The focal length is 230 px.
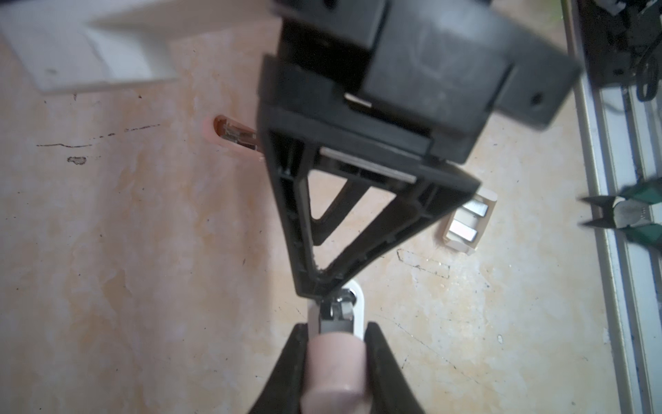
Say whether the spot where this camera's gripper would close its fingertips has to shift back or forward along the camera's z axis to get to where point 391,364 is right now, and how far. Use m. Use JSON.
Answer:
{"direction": "back", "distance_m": 0.023}

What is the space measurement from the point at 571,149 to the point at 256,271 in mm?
355

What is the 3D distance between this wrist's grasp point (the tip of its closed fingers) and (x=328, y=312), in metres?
0.01

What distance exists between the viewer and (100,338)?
24.7 cm

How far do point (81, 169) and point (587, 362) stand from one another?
0.57 m

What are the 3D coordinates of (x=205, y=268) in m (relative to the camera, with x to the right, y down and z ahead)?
(-0.140, 0.064, 0.249)

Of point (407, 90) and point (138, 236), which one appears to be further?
point (138, 236)

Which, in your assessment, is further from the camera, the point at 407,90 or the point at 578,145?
the point at 578,145

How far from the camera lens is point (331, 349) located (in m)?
0.07

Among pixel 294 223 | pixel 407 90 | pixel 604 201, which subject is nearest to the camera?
pixel 407 90

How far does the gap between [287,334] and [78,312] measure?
0.23 metres

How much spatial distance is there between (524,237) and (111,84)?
1.049 feet

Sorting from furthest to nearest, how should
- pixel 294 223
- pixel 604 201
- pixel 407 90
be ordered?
pixel 604 201, pixel 294 223, pixel 407 90

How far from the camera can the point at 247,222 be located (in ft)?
0.83

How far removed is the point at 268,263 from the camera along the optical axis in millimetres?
248

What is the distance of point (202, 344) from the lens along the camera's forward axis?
9.57 inches

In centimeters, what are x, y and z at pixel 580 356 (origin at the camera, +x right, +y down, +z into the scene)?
(24.1, 14.1, 23.0)

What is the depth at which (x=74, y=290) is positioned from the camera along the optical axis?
252mm

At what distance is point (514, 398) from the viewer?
22.9 cm

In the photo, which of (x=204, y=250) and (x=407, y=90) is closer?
(x=407, y=90)

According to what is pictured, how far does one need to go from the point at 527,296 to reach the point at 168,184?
396mm

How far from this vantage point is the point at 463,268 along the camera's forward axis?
0.791 ft

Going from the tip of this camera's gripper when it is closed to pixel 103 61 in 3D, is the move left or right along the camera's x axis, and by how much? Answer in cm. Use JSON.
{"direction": "left", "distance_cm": 6.4}

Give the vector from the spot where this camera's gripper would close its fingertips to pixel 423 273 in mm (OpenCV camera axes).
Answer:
(91, 16, 148)

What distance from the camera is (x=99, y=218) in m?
0.26

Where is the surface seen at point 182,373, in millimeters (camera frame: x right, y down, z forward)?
(-159, 163, 241)

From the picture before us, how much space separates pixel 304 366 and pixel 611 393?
339 millimetres
